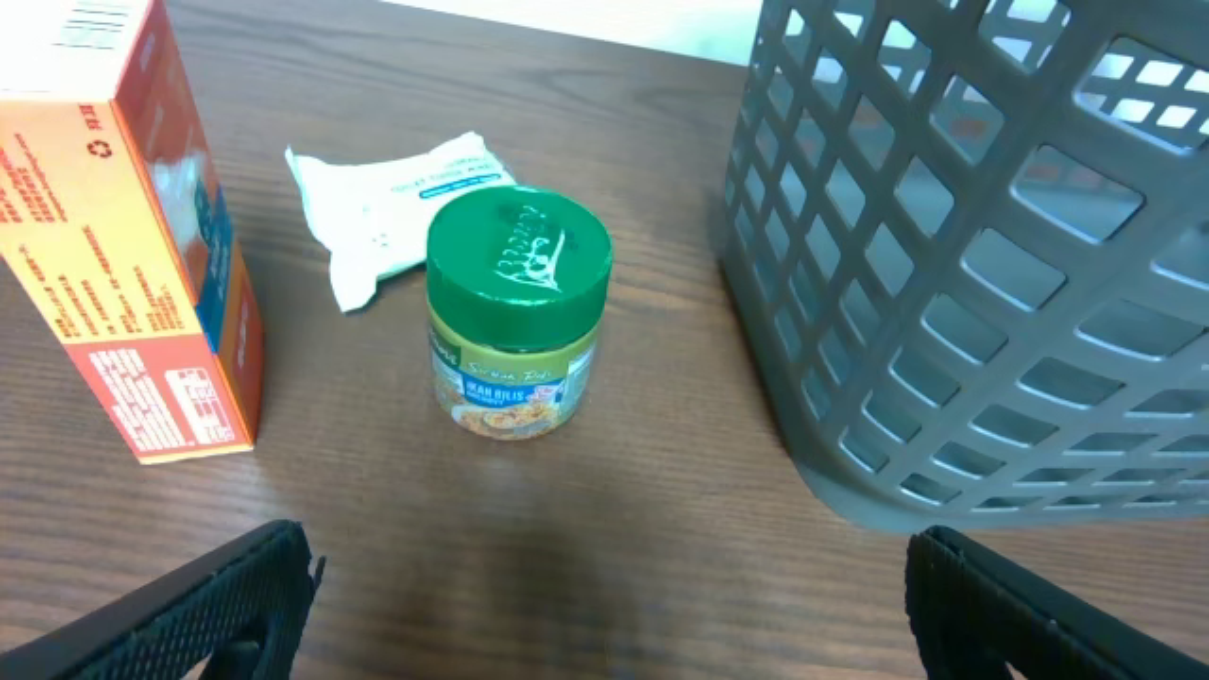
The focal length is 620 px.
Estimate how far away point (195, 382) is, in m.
0.202
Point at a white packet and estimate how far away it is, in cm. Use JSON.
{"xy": [371, 204], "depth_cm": 28.8}
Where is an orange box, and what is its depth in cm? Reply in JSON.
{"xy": [119, 248], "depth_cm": 16.0}
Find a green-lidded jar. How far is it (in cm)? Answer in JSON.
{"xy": [518, 242], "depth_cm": 21.5}
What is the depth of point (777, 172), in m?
0.262
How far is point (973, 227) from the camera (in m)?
0.150
